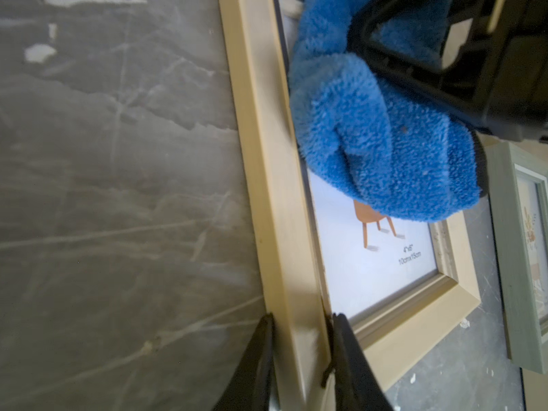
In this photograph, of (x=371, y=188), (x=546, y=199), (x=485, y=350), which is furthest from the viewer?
(x=546, y=199)

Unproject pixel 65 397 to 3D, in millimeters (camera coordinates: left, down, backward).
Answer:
(59, 52, -73)

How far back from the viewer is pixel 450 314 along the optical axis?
14.0cm

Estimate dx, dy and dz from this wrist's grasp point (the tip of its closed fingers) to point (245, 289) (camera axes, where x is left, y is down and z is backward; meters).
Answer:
(0.021, -0.016, -0.001)

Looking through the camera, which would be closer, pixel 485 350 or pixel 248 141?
pixel 248 141

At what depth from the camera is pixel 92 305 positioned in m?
0.077

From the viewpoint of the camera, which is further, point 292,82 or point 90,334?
point 292,82

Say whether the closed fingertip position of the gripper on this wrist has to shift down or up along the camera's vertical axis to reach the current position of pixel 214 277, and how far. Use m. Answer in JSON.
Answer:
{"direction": "up", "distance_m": 0.022}

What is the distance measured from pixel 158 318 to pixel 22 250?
41 millimetres

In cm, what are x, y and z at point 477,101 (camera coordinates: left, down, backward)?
(-7.5, -3.6, -7.7)

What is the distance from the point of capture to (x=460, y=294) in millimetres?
147

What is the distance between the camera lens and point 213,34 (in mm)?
102

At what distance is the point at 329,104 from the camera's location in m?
0.085

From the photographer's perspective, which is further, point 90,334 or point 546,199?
point 546,199

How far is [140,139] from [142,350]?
0.067m

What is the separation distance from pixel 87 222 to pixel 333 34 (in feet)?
0.388

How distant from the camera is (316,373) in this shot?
0.086m

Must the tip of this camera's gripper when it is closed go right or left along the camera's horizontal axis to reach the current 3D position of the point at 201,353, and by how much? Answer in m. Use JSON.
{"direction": "left", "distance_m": 0.035}

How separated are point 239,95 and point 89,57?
0.164 ft

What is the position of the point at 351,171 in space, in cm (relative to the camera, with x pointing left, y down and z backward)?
(-3.6, -1.5, -10.2)

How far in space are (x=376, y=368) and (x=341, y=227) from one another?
0.065 meters

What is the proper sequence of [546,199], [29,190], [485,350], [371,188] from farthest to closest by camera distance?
[546,199] → [485,350] → [371,188] → [29,190]

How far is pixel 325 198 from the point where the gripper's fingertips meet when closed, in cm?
5.8

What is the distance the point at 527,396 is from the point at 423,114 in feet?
0.947

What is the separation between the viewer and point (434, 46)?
3.98 inches

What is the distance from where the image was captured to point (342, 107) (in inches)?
3.35

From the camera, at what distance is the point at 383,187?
9.7 centimetres
